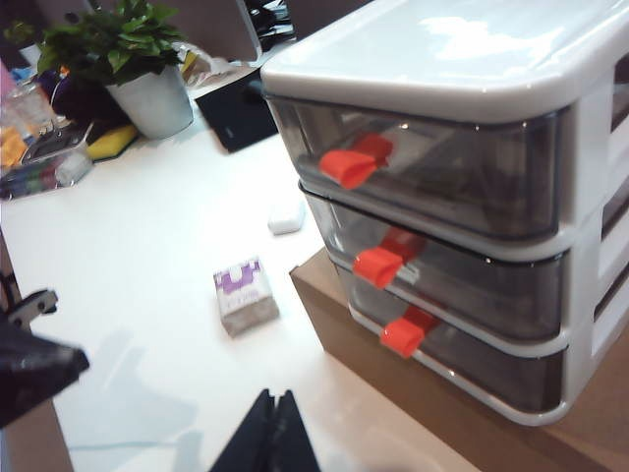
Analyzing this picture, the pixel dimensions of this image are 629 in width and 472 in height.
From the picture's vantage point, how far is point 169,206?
69.9 centimetres

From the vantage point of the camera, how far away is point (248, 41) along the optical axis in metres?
1.170

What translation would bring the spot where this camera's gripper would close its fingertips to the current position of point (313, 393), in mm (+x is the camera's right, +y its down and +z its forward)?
(3, 88, 256)

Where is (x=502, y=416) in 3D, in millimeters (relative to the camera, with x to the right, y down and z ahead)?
(87, 87, 214)

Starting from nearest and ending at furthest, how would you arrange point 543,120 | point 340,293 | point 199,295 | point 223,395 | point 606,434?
1. point 543,120
2. point 606,434
3. point 340,293
4. point 223,395
5. point 199,295

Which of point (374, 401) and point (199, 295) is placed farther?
point (199, 295)

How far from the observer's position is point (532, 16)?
0.145 metres

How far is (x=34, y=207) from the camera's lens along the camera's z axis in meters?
0.866

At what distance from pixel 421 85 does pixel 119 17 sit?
89.4 centimetres

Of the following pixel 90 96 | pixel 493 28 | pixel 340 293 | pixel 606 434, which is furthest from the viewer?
pixel 90 96

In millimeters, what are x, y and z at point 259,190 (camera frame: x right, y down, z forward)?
(-87, -64, 648)

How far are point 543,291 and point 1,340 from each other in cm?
23.4

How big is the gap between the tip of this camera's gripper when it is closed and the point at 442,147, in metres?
0.094

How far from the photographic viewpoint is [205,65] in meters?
1.228

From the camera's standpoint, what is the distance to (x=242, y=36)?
3.864 ft

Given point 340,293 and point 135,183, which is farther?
point 135,183

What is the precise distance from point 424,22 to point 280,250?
365mm

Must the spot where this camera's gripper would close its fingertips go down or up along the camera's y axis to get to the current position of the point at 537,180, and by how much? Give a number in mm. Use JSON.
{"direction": "up", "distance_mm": 53}

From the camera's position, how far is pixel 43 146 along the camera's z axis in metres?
1.039

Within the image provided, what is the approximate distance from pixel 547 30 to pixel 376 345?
20.2 cm

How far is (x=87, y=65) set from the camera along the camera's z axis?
85.9cm

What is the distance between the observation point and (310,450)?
0.259 ft

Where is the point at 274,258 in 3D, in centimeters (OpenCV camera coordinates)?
(-5.2, 2.7, 50.8)

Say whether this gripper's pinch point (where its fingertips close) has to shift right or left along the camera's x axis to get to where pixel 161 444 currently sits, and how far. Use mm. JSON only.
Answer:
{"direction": "left", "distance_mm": 116}

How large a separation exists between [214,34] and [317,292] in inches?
46.02

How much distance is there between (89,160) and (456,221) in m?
0.974

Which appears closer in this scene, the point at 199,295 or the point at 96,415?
the point at 96,415
